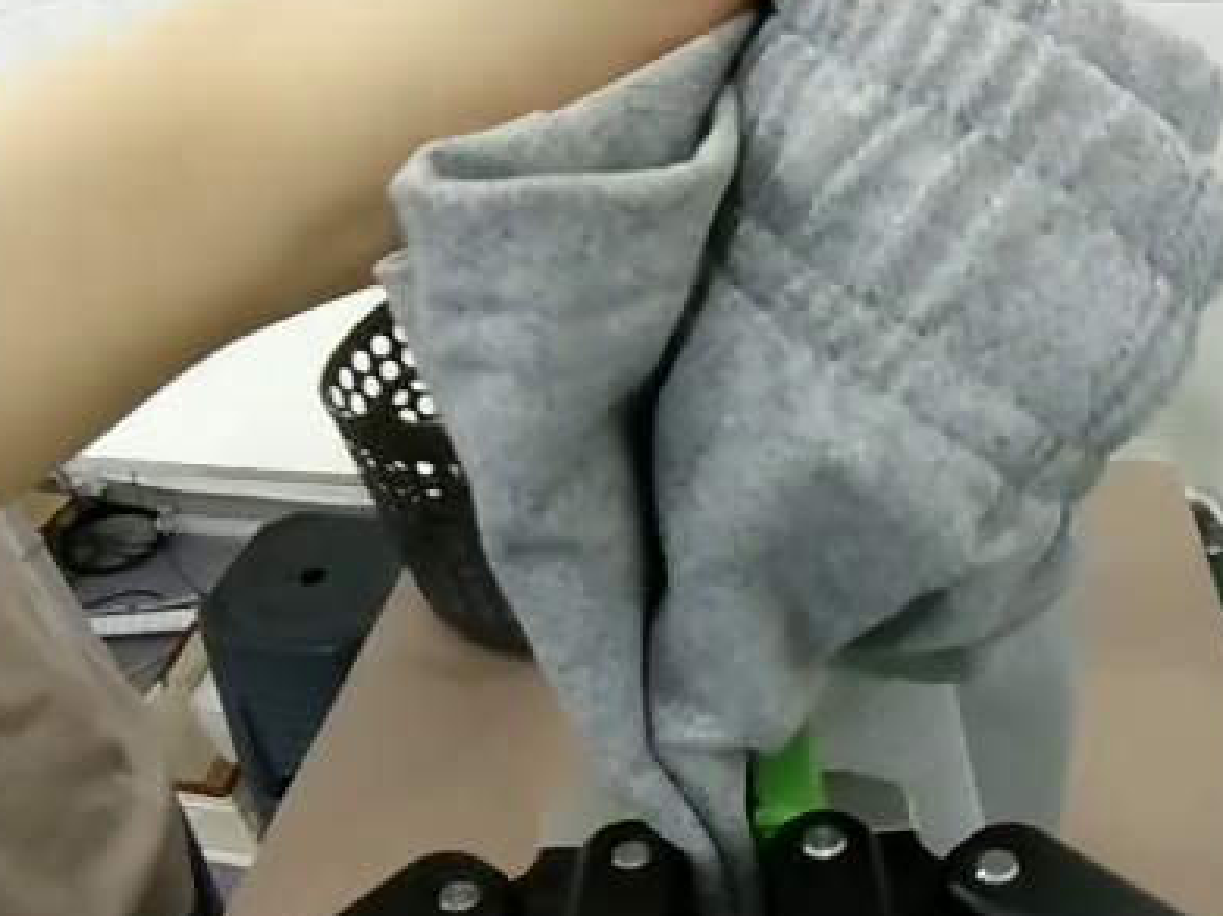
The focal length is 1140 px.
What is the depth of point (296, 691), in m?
1.231
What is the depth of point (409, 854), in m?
0.597
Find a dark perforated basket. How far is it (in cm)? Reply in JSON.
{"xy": [390, 447], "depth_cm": 63.4}
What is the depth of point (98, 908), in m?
0.548
